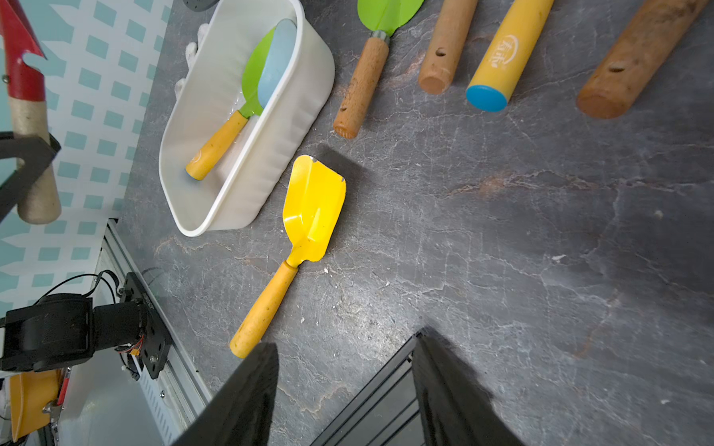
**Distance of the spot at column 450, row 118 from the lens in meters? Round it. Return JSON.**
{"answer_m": 0.20}

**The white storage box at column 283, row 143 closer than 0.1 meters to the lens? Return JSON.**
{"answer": false}

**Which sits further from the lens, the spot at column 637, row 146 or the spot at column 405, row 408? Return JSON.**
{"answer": "spot at column 405, row 408"}

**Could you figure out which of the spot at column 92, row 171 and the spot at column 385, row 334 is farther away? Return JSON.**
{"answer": "spot at column 92, row 171"}

